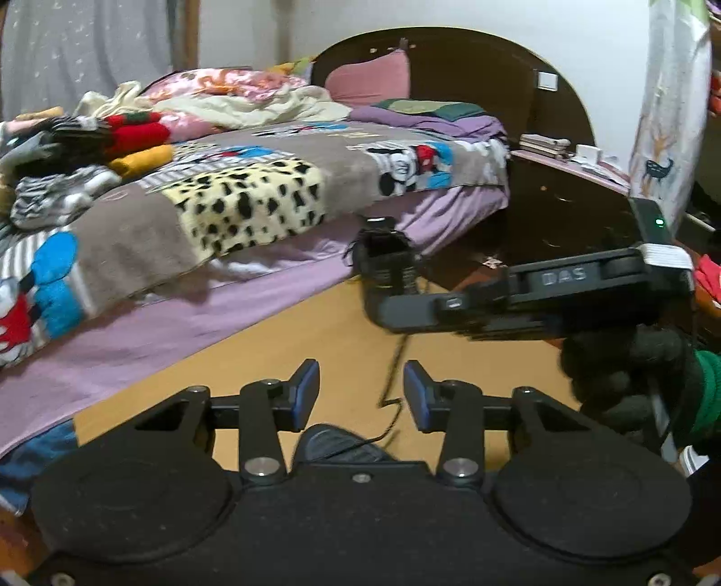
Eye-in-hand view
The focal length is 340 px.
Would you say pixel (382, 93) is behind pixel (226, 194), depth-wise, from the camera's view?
Yes

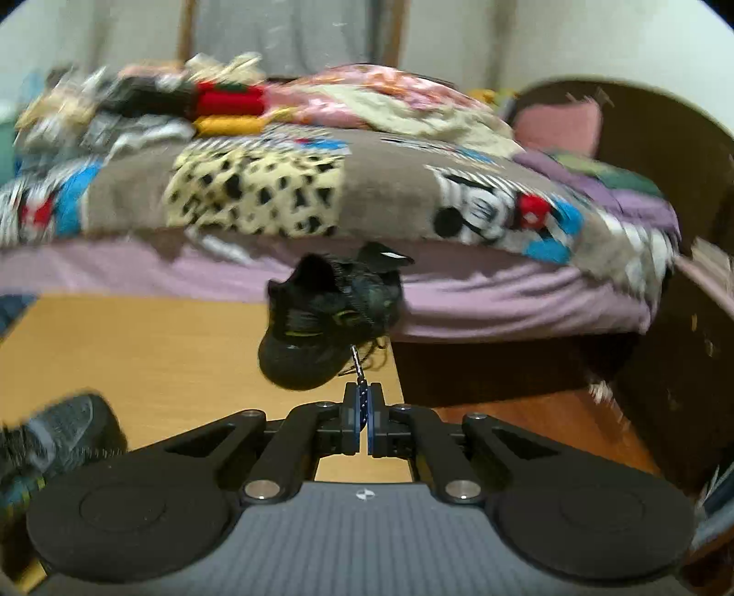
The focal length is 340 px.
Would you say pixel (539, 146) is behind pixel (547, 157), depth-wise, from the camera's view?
Yes

